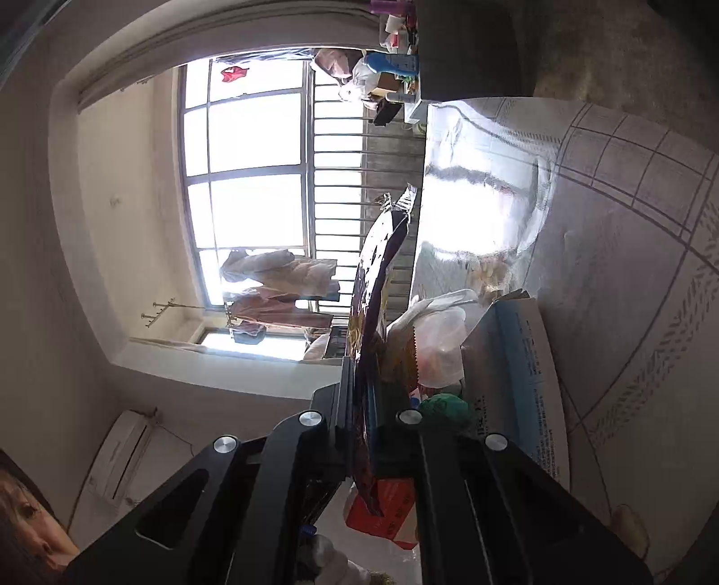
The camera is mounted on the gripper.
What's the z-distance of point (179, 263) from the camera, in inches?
103.5 in

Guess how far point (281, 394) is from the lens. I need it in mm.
1440 mm

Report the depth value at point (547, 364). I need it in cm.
12.2 cm

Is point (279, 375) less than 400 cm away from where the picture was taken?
yes

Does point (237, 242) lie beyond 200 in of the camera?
no

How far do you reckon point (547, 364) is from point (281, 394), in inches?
59.3 in

